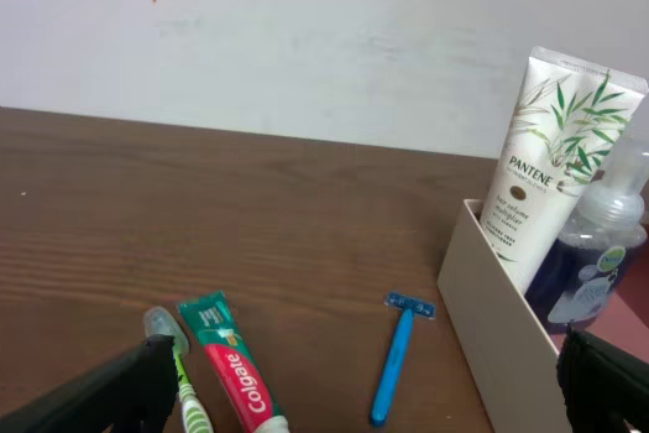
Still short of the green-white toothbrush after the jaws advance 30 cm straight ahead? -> no
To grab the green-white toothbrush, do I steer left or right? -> left
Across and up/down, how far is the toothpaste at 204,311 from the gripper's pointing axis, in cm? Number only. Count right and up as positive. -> [-11.3, -12.1]
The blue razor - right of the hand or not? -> yes
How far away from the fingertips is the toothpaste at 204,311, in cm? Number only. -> 22.8
